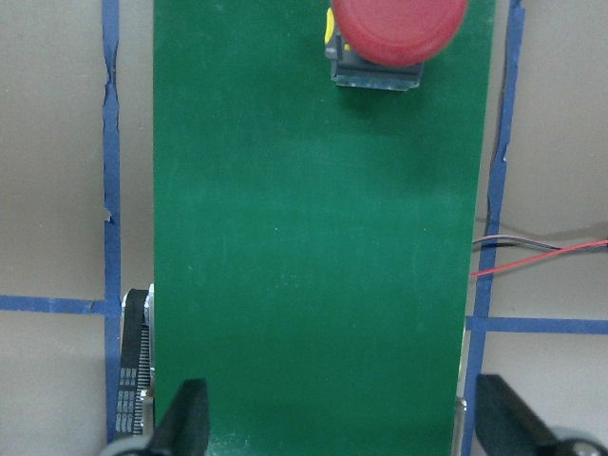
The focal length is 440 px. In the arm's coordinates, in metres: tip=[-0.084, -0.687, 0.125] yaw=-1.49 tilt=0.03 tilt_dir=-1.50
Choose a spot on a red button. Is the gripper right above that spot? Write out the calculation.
Red button: pixel (391, 32)
Where the gripper would land: (327, 336)
Gap right in the image ≈ 0.018 m
Gap up in the image ≈ 0.121 m
Image right, in the arm's axes = (cos(yaw), sin(yaw)) = (cos(-1.49), sin(-1.49)) = (0.081, -0.997)
Image up, in the arm's axes = (-sin(yaw), cos(yaw)) = (0.997, 0.081)
Move = gap right × image right + gap up × image up = 0.018 × (0.081, -0.997) + 0.121 × (0.997, 0.081) = (0.122, -0.008) m
Goal = tip + move = (-0.084, -0.687) + (0.122, -0.008) = (0.038, -0.695) m
Distance to move = √(0.122² + (-0.008)²) = 0.122 m
Lined up (within 0.02 m)? 0.122 ≥ 0.02, so no
